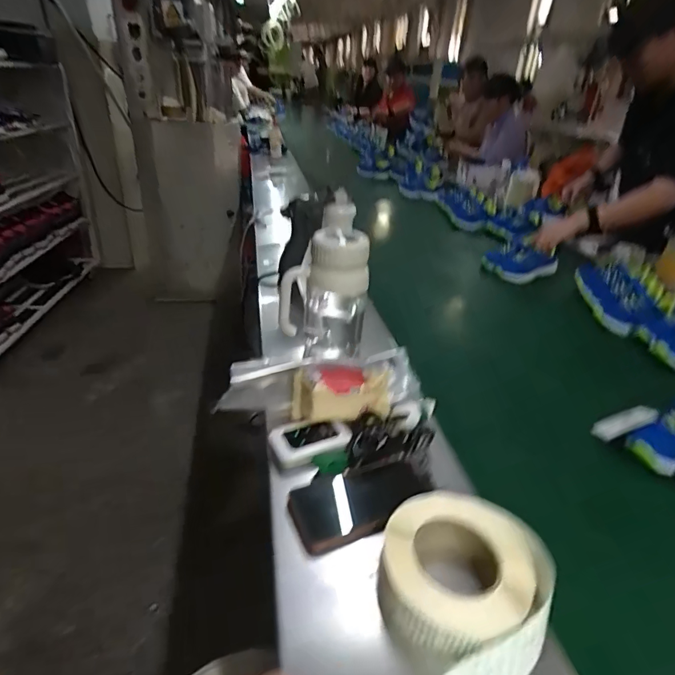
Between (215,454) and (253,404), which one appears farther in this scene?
(215,454)

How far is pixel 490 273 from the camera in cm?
128.7

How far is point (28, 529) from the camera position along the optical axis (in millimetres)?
1249

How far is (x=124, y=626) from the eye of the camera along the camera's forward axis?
1045mm

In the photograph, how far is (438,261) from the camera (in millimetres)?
1842

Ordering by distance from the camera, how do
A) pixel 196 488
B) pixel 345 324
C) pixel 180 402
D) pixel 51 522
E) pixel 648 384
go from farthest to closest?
pixel 180 402
pixel 196 488
pixel 51 522
pixel 648 384
pixel 345 324

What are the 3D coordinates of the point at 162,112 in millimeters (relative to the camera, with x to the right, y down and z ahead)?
(-776, -996, 1994)

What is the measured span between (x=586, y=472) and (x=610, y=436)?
427mm

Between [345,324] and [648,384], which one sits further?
[648,384]

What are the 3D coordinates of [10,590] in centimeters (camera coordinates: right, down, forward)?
(-80.3, 62.1, 110.5)

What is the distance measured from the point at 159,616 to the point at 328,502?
84.1 cm

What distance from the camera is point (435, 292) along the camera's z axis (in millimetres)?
1951

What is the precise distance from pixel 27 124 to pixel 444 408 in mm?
1897

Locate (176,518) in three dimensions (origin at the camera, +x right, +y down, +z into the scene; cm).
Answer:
(-49.2, 55.3, 137.7)

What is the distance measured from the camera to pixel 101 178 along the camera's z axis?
2.256 metres

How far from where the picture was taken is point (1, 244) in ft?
5.449

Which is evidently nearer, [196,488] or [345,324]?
[345,324]

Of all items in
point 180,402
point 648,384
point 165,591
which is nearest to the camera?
point 648,384

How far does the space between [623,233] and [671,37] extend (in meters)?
0.558

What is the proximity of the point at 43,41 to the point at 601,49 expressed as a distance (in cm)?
190.4

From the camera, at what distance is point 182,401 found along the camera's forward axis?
69.55 inches

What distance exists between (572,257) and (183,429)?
144.6 centimetres

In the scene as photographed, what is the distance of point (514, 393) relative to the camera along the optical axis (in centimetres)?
102.4
